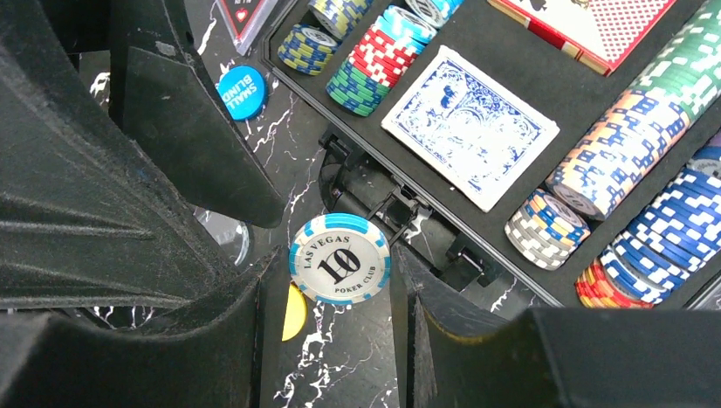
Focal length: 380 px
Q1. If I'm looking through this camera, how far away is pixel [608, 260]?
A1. 215 mm.

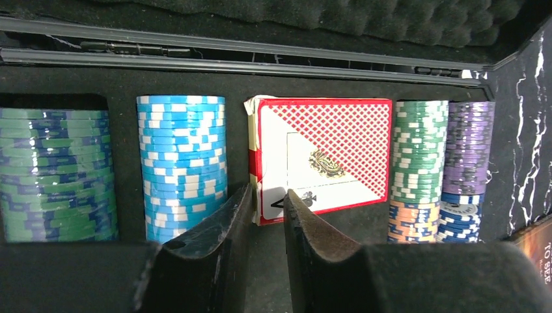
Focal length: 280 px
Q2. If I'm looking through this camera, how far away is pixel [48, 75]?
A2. 110 mm.

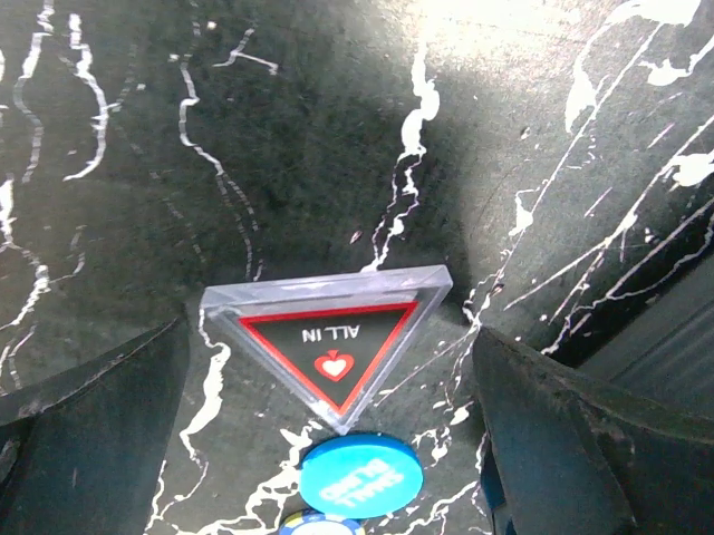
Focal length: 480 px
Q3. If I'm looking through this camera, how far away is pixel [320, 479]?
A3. 190 mm.

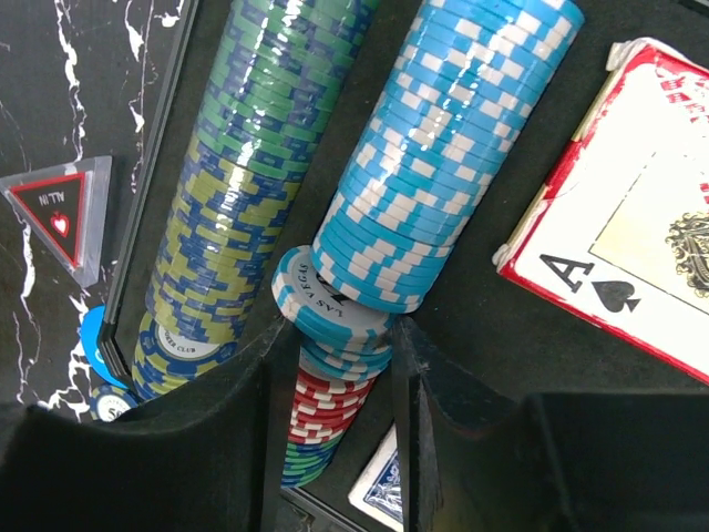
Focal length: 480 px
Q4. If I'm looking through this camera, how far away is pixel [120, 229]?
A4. 249 mm.

